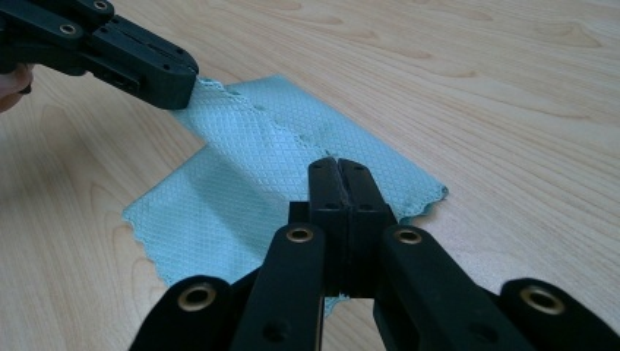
Which is closer: pixel (265, 50), pixel (287, 97)? Answer in JSON.

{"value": "pixel (287, 97)"}

Which lies at the greater depth: pixel (75, 41) or pixel (182, 246)? Answer in JSON.

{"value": "pixel (182, 246)"}

Which has the lower depth value, pixel (426, 133) or pixel (489, 310)? Answer in JSON.

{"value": "pixel (489, 310)"}

